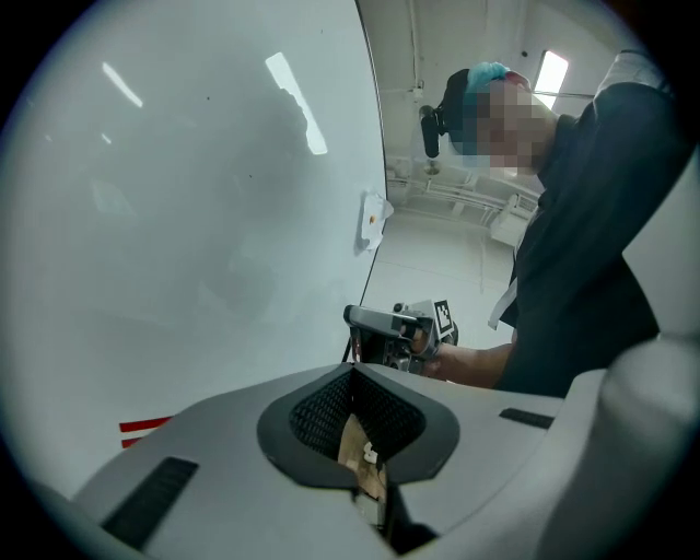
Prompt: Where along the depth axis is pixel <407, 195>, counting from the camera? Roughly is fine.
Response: 231 centimeters

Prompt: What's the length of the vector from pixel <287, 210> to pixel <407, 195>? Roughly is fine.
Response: 263 centimeters

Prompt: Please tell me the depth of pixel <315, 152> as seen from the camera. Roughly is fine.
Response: 21 centimeters

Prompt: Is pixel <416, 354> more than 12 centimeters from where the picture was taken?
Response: yes

